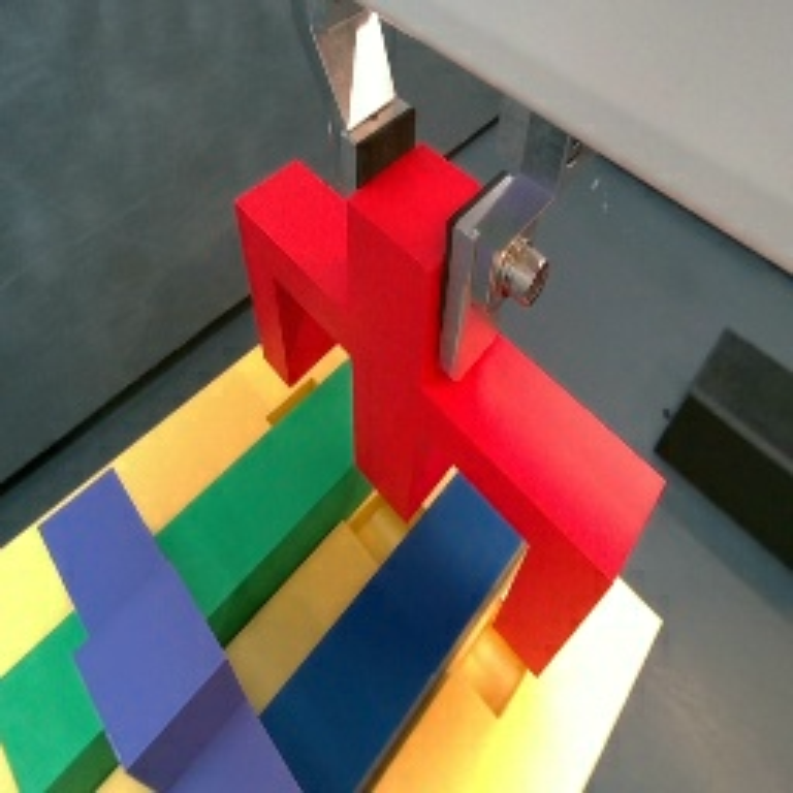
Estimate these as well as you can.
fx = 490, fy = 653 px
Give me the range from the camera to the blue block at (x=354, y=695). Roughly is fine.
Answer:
Its depth is about 17 centimetres.
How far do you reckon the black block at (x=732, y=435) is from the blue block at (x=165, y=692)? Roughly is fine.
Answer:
Around 32 centimetres, point to point.
